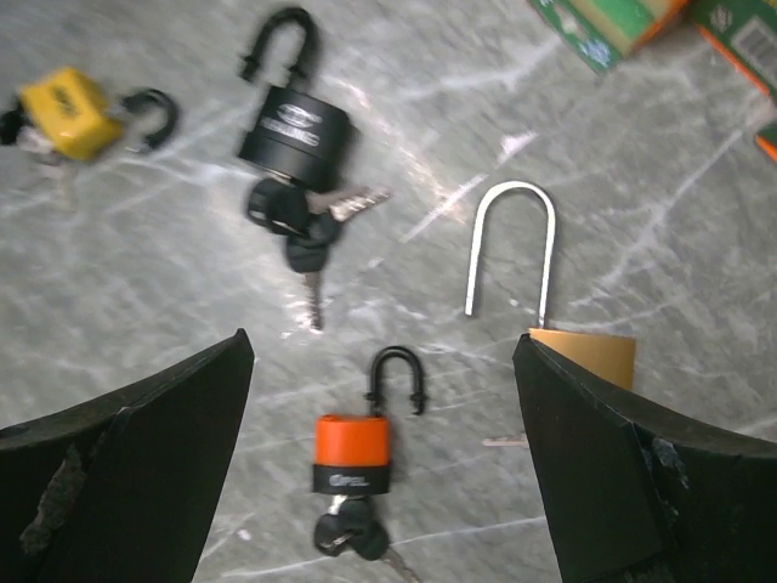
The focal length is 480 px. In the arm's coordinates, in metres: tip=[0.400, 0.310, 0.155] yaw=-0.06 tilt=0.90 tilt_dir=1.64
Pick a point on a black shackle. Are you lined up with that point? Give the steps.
Black shackle: pixel (390, 352)
Where the gripper would land if lowered straight down: (430, 324)
Gap right in the picture ≈ -0.023 m
Gap up in the picture ≈ -0.017 m
Picture right, in the arm's axes = (cos(yaw), sin(yaw)) = (cos(-0.06), sin(-0.06)) = (0.998, -0.060)
Picture up, in the arm's axes = (-sin(yaw), cos(yaw)) = (0.060, 0.998)
Move = gap right × picture right + gap up × picture up = -0.023 × (0.998, -0.060) + (-0.017) × (0.060, 0.998) = (-0.024, -0.016) m
Goal = tip + move = (0.400, 0.310) + (-0.024, -0.016) = (0.376, 0.294) m
Length of the move = √((-0.024)² + (-0.016)²) = 0.029 m
Lined up (within 0.02 m)? 0.029 ≥ 0.02, so no
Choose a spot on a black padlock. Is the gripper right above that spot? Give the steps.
Black padlock: pixel (300, 136)
Where the gripper would land if lowered straight down: (430, 324)
Gap right in the picture ≈ -0.069 m
Gap up in the picture ≈ 0.106 m
Picture right, in the arm's axes = (cos(yaw), sin(yaw)) = (cos(-0.06), sin(-0.06)) = (0.998, -0.060)
Picture up, in the arm's axes = (-sin(yaw), cos(yaw)) = (0.060, 0.998)
Move = gap right × picture right + gap up × picture up = -0.069 × (0.998, -0.060) + 0.106 × (0.060, 0.998) = (-0.063, 0.110) m
Goal = tip + move = (0.400, 0.310) + (-0.063, 0.110) = (0.337, 0.420) m
Length of the move = √((-0.063)² + 0.110²) = 0.127 m
Lined up (within 0.02 m)? 0.127 ≥ 0.02, so no
